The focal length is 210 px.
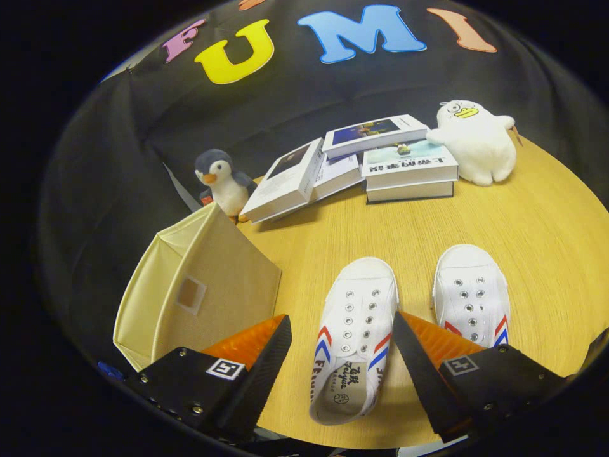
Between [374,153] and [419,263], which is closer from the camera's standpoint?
[419,263]

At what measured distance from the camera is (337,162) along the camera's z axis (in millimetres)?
438

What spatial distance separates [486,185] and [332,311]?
0.375m

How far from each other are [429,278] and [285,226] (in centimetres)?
32.0

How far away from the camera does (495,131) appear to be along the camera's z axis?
207 mm

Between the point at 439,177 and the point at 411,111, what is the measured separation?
481mm

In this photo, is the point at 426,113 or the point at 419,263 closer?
the point at 419,263

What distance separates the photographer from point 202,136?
2.487ft

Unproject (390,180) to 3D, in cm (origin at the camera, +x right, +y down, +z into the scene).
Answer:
(14.5, -9.7, 33.0)

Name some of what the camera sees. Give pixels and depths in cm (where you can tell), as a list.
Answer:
- small penguin plush [221, 181]: 49.3 cm
- round table [557, 254]
- cream fabric storage box [196, 295]: 18.2 cm
- white duck plush [478, 146]: 24.0 cm

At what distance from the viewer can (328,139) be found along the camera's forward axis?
0.490 m

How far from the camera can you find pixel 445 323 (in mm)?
143

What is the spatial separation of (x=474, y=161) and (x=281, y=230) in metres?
0.425

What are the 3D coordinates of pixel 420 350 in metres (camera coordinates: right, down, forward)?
(0.057, 0.074, 0.078)

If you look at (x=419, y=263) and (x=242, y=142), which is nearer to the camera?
(x=419, y=263)

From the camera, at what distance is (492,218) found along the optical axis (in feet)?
0.748

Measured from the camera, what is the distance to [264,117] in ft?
2.235

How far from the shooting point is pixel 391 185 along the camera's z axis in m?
0.337
